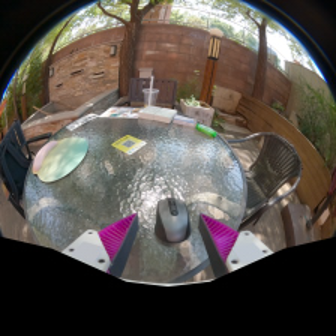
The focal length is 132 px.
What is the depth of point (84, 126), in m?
0.476
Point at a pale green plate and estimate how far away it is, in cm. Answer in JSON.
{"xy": [62, 158], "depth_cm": 31.6}
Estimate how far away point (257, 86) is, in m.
2.200
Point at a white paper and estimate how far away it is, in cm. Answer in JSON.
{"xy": [156, 114], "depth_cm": 54.9}
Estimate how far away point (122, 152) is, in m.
0.371
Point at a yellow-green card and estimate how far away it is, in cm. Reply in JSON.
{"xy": [129, 144], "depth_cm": 40.3}
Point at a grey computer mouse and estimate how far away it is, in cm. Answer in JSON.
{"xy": [173, 219], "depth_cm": 20.1}
